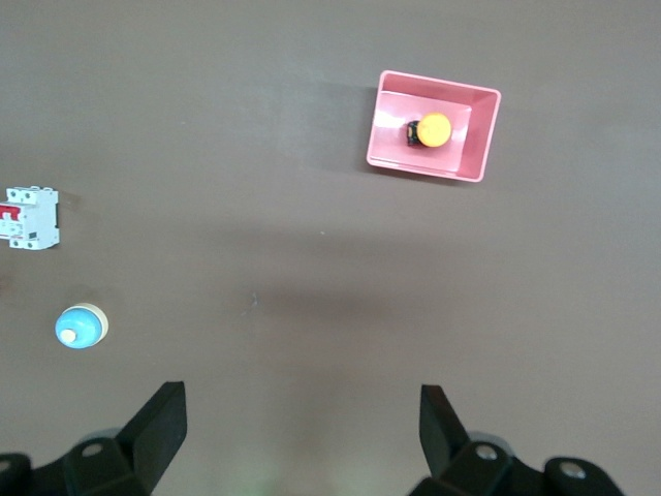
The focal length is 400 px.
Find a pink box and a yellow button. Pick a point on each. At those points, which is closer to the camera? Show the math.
Pink box: pixel (407, 97), depth ~ 53.1 cm
Yellow button: pixel (435, 128), depth ~ 46.1 cm
Compare the depths: 46.1 < 53.1
Closer: yellow button
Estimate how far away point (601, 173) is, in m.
0.56
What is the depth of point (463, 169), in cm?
53.9
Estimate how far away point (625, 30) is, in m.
0.52
